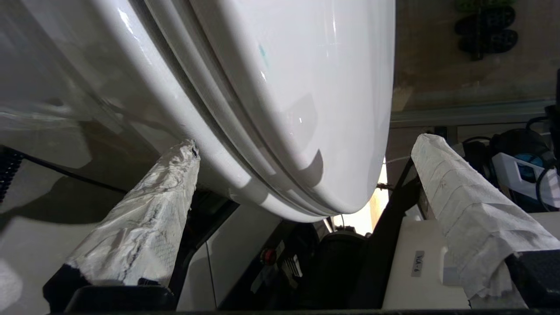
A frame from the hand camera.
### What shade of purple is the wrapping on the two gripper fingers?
It isn't purple; it's whitish.

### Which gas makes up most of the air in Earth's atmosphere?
Nitrogen makes up most of the air, at about 78 percent.

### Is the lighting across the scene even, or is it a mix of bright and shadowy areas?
A mix of bright and shadowy areas

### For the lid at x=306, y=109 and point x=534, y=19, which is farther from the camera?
point x=534, y=19

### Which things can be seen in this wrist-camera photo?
Two tape-wrapped gripper fingers, a large glossy white curved object, a pair of dark shoes, and some dark cables and equipment.

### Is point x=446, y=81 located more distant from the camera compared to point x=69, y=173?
yes

